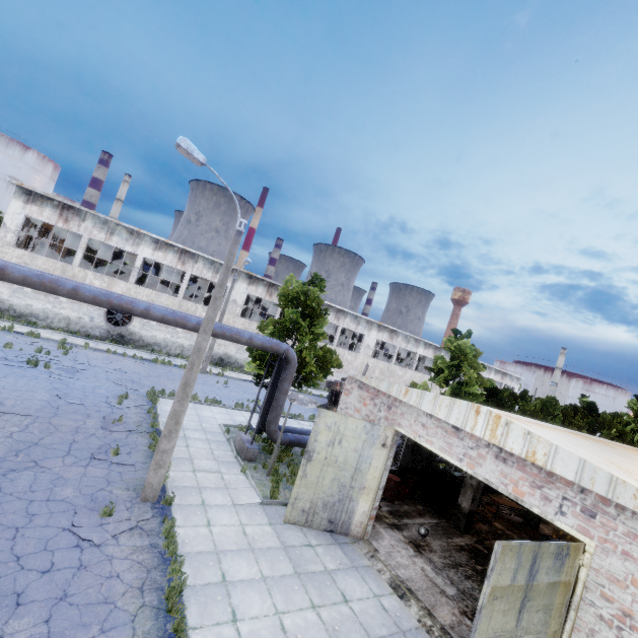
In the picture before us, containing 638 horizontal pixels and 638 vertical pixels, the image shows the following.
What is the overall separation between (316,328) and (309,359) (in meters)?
1.75

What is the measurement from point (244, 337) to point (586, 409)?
1763 inches

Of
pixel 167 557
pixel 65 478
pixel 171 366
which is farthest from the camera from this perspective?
pixel 171 366

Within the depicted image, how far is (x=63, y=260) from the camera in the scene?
132 feet

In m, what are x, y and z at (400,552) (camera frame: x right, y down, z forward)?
(2.76, 7.92, 11.02)

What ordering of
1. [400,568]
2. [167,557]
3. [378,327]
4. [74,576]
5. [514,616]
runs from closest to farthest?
[514,616]
[74,576]
[167,557]
[400,568]
[378,327]

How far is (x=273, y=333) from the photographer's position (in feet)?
55.7

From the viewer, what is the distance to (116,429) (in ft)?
43.9

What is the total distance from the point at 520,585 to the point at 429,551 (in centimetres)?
706

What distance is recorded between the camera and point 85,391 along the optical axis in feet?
53.4

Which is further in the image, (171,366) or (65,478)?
(171,366)

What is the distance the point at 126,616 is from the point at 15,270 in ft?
32.5

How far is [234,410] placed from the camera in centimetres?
2078

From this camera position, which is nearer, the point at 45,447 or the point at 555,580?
the point at 555,580

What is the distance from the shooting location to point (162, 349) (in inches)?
1186

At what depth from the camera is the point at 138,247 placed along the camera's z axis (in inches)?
1114

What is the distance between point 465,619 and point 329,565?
389 cm

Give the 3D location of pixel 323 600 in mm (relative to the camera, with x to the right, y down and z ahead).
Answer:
(108, 7034, 8118)

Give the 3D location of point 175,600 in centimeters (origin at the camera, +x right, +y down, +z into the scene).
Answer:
(-296, 586, 678)

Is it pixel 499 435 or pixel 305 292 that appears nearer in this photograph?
pixel 499 435

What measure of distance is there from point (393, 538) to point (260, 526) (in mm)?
4989

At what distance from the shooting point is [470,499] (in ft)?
45.2

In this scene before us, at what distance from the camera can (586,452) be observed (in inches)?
297
